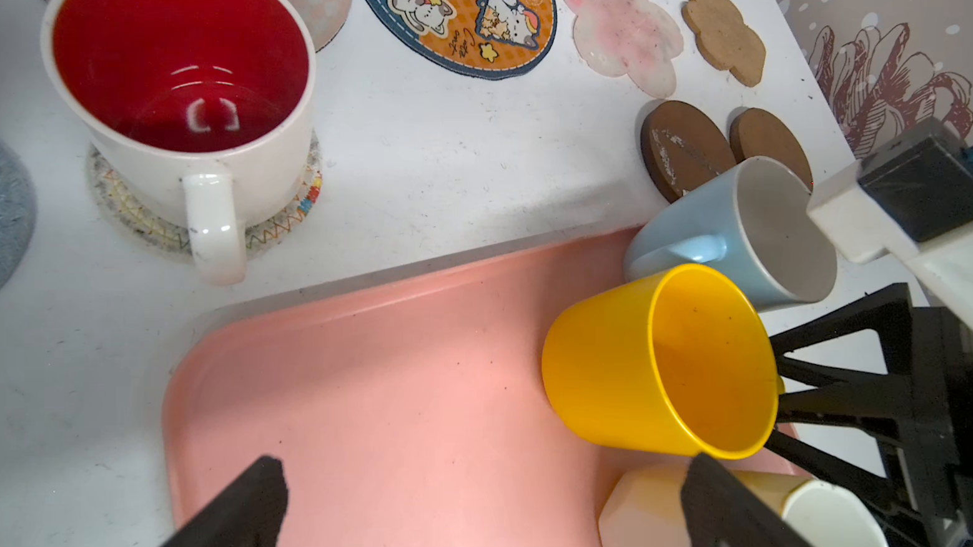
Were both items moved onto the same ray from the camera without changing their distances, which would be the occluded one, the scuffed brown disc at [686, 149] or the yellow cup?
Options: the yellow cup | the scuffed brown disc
the scuffed brown disc
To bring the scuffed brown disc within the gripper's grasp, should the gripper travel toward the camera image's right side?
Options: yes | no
yes
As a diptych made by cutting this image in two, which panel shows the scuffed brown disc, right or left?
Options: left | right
right
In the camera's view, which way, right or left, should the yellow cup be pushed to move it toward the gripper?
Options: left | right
left
